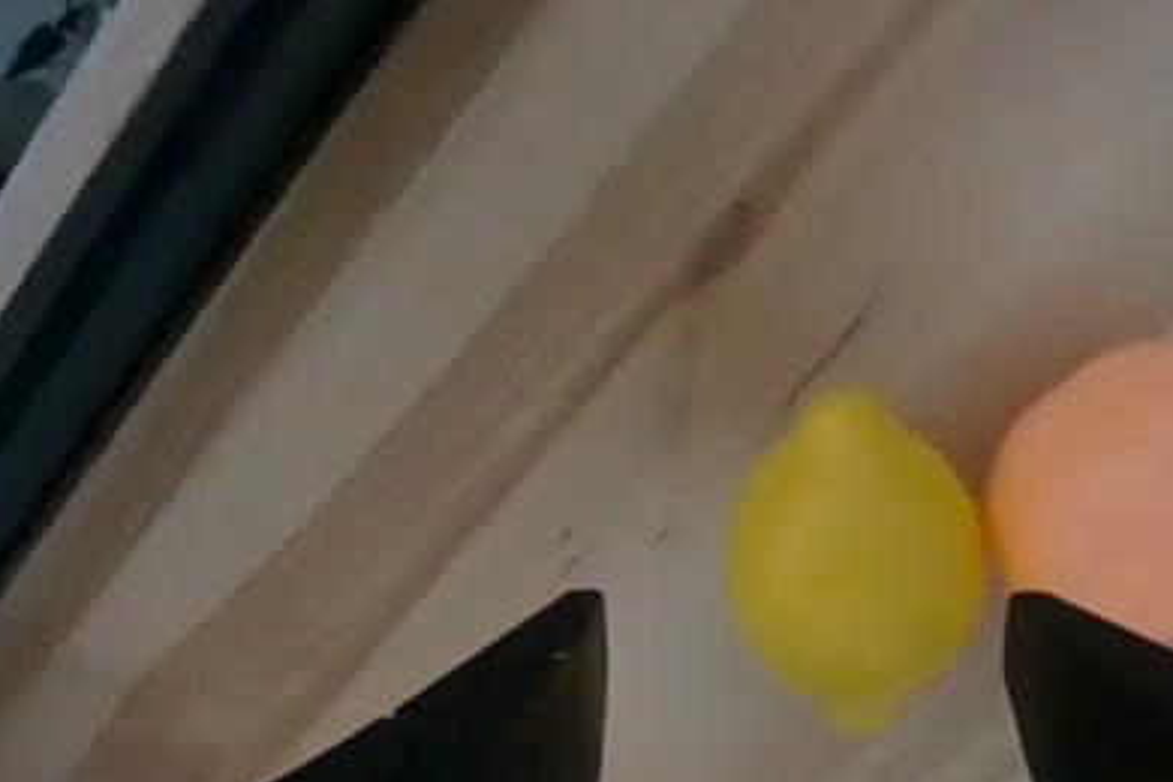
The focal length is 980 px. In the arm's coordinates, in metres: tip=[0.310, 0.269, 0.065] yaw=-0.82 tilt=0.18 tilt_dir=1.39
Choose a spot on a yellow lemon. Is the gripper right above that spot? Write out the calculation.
Yellow lemon: pixel (858, 524)
Where the gripper would land: (818, 549)
Error right in the image ≈ 0.006 m
Error up in the image ≈ 0.004 m
Image right, in the arm's axes = (cos(yaw), sin(yaw)) = (cos(-0.82), sin(-0.82)) = (0.682, -0.731)
Image up, in the arm's axes = (-sin(yaw), cos(yaw)) = (0.731, 0.682)
Move = error right · image right + error up · image up = 0.006 · (0.682, -0.731) + 0.004 · (0.731, 0.682) = (0.007, -0.002) m
Goal = tip + move = (0.310, 0.269) + (0.007, -0.002) = (0.317, 0.267) m
Length of the move = √(0.007² + (-0.002)²) = 0.007 m
Lined up (within 0.02 m)? 0.007 < 0.02, so yes
